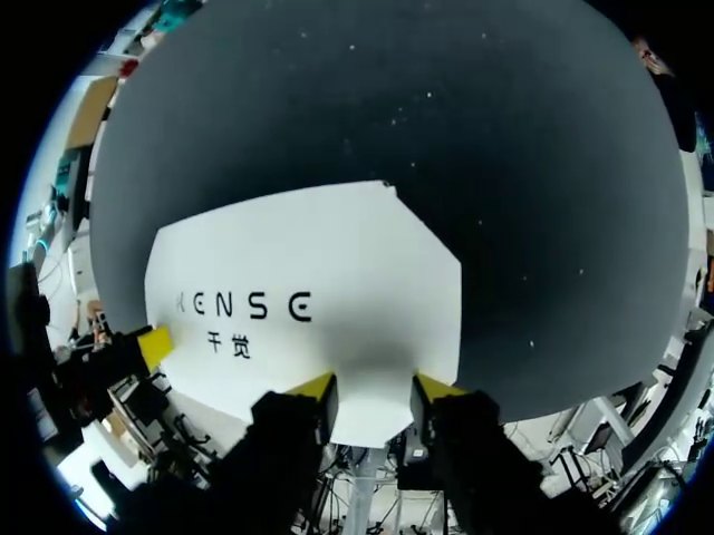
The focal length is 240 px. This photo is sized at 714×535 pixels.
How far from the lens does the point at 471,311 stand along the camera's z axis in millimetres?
155

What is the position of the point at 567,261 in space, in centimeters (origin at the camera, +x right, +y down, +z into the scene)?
(14.9, -1.9, 13.4)

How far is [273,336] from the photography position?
12.8 centimetres

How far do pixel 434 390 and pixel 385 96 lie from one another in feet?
0.60

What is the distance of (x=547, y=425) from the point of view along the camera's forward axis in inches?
42.01

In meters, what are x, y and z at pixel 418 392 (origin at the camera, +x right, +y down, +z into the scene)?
(0.021, 0.049, 0.098)

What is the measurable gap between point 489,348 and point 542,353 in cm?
5.7

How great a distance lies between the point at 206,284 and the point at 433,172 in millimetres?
170

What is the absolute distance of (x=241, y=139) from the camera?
0.470 feet

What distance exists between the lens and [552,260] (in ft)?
0.45

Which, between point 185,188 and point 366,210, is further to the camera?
point 185,188

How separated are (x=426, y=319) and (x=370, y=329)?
1.14 inches

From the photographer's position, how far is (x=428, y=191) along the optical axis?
139 millimetres

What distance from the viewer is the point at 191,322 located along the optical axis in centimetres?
13.9

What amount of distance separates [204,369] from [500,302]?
232mm

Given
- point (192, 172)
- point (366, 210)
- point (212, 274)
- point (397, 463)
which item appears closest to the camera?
point (366, 210)

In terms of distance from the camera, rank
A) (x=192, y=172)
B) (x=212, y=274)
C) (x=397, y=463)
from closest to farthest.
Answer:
1. (x=212, y=274)
2. (x=192, y=172)
3. (x=397, y=463)

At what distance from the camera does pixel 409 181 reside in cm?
13.9

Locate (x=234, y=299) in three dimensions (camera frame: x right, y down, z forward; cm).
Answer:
(-8.8, 0.8, 12.9)

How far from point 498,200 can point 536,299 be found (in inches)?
3.11

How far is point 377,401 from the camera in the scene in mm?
125

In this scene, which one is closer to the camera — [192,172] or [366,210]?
[366,210]
